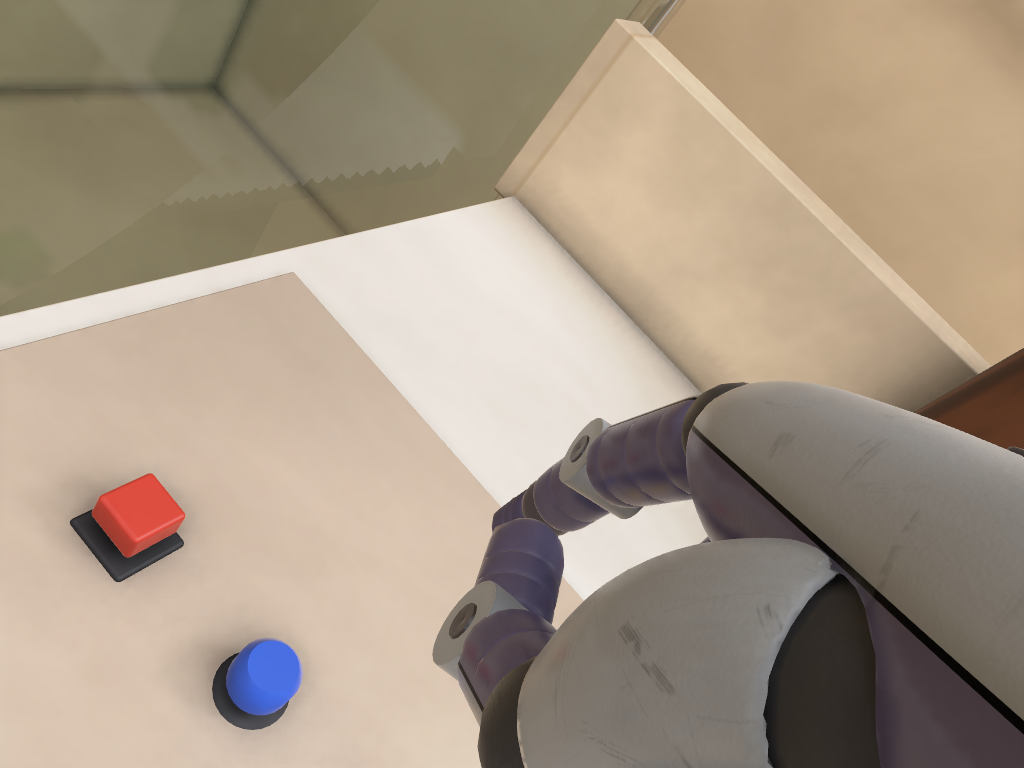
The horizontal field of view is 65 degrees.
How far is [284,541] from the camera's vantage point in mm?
362

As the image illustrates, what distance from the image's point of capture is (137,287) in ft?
1.349

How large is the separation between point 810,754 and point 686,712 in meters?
0.012

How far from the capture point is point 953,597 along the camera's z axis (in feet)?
0.215

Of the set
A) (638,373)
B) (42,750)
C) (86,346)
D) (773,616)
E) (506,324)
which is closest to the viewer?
(773,616)

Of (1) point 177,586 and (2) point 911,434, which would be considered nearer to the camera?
(2) point 911,434

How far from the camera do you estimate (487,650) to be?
134 mm

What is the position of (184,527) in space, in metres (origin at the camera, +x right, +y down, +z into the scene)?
(-0.138, 0.061, 0.339)

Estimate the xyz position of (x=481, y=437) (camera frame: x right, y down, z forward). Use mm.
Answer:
(-19, 33, 491)

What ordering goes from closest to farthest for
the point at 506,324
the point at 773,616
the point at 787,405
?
the point at 773,616 → the point at 787,405 → the point at 506,324

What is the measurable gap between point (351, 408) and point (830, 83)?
125.0 cm

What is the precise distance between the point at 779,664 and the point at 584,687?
24 millimetres

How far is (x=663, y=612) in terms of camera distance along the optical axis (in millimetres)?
86

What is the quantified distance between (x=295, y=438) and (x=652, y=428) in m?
0.286

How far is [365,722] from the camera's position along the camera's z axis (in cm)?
33.1

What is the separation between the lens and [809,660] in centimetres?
7.5

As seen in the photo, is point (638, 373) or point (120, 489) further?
point (638, 373)

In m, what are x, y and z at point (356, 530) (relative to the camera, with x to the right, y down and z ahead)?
(-0.075, 0.071, 0.389)

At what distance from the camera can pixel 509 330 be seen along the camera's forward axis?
1.915ft

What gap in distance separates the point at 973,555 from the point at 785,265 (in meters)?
0.594

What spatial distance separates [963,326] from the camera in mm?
1389

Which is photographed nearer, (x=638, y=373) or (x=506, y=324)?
(x=506, y=324)

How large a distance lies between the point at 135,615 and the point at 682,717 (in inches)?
11.06
